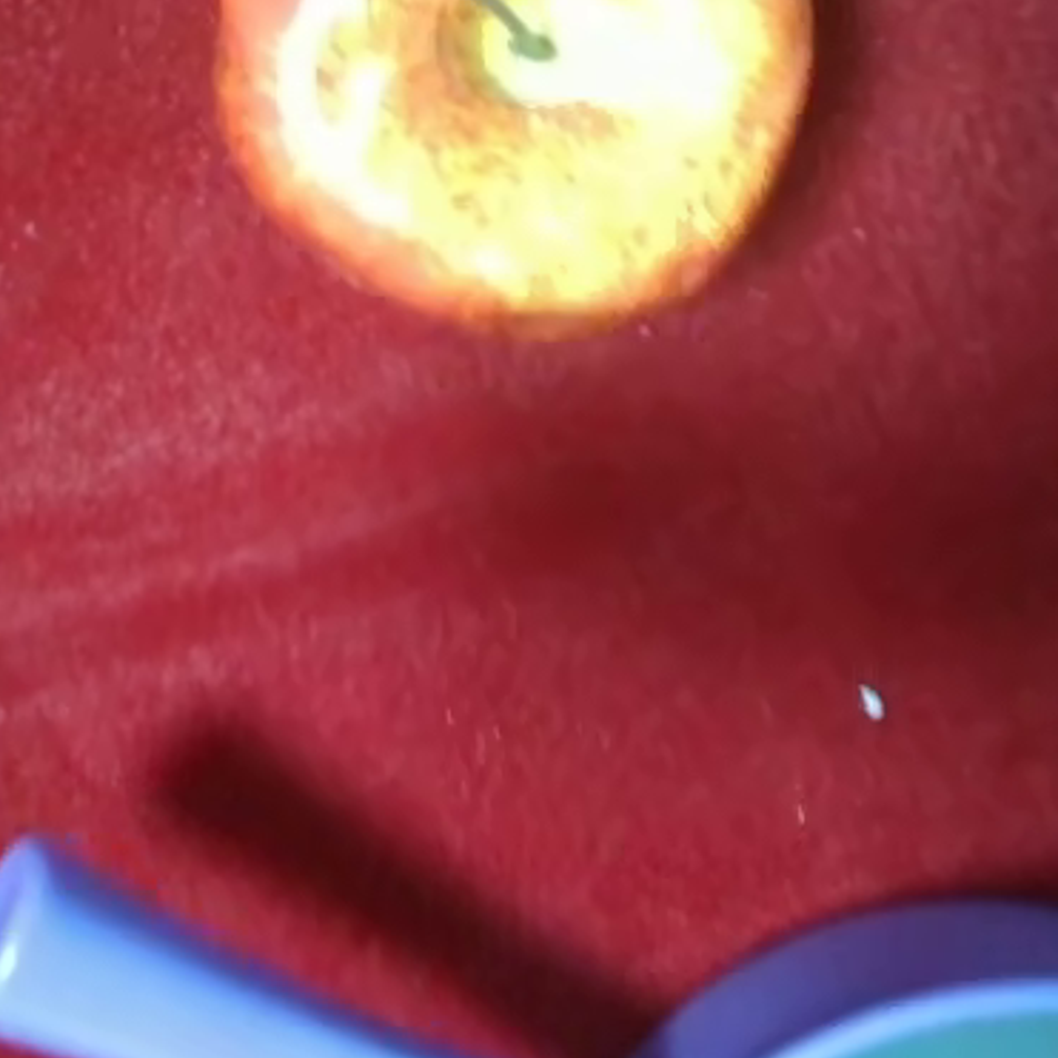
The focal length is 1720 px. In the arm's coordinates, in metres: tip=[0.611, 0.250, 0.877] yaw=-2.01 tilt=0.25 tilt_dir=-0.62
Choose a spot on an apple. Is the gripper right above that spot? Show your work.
Apple: pixel (517, 35)
Going straight down, the gripper lands at: (422, 490)
Gap right in the picture ≈ 0.010 m
Gap up in the picture ≈ 0.064 m
Picture right, in the arm's axes = (cos(yaw), sin(yaw)) = (cos(-2.01), sin(-2.01)) = (-0.425, -0.905)
Picture up, in the arm's axes = (-sin(yaw), cos(yaw)) = (0.905, -0.425)
Move = gap right × picture right + gap up × picture up = 0.010 × (-0.425, -0.905) + 0.064 × (0.905, -0.425) = (0.054, -0.036) m
Goal = tip + move = (0.611, 0.250) + (0.054, -0.036) = (0.665, 0.214) m
Distance to move = √(0.054² + (-0.036)²) = 0.065 m
Lined up (within 0.02 m)? 0.065 ≥ 0.02, so no
